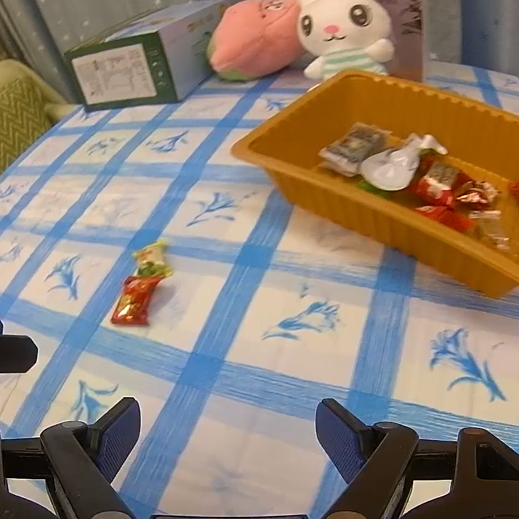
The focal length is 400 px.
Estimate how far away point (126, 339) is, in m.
0.312
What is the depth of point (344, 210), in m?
0.304
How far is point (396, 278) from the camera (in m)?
0.291
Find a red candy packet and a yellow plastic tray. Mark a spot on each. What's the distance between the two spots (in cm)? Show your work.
Red candy packet: pixel (132, 307), depth ≈ 31.4 cm
Yellow plastic tray: pixel (492, 145), depth ≈ 31.2 cm
Difference across the image ≈ 37.6 cm
Depth difference = 31.4 − 31.2 = 0.2 cm
Straight-line distance = √(difference across the image² + depth difference²) = √(37.6² + 0.2²) = 37.6 cm
